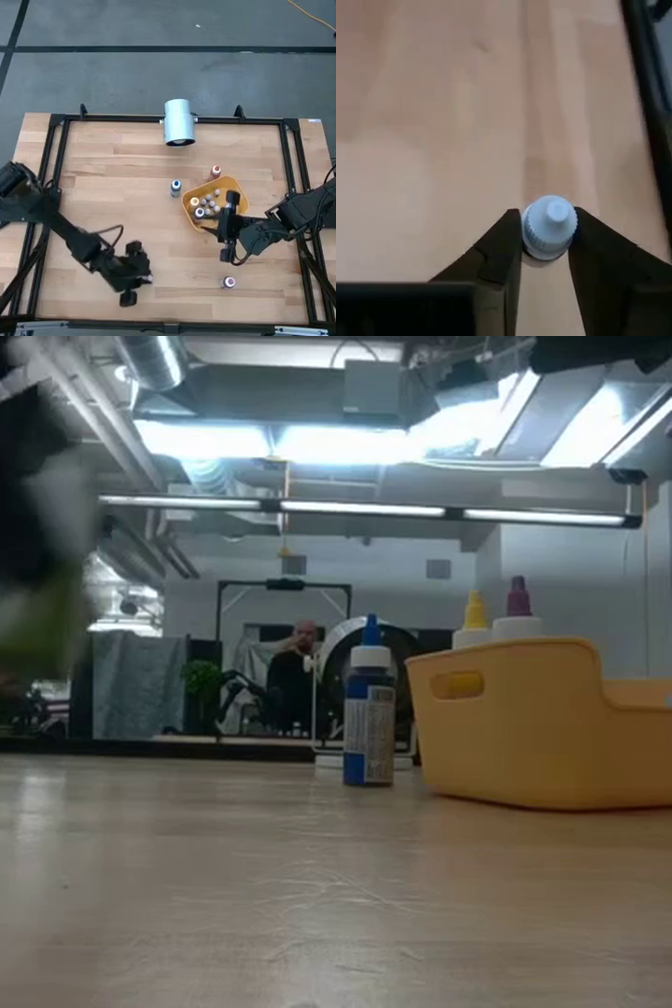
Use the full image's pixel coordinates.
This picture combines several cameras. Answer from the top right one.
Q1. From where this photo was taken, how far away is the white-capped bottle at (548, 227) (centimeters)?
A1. 8.6 cm

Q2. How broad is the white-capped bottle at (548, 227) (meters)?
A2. 0.016 m

